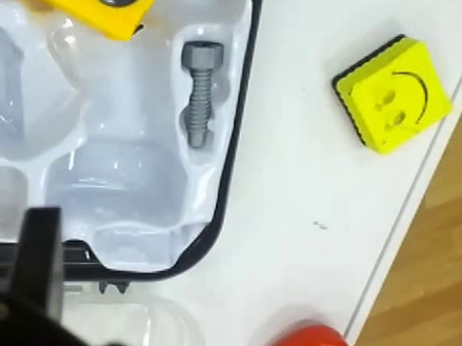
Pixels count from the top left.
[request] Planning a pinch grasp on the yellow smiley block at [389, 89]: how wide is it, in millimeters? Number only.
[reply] 54
